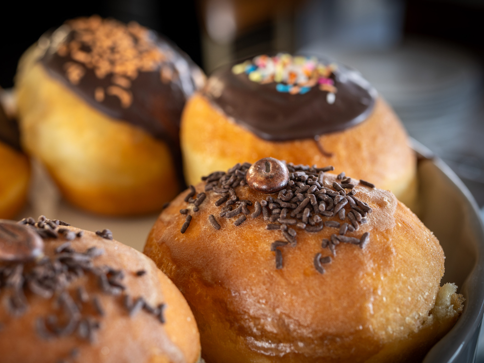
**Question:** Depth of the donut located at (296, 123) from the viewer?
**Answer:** 248 millimetres.

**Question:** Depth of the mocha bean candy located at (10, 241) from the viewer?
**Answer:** 179 millimetres.

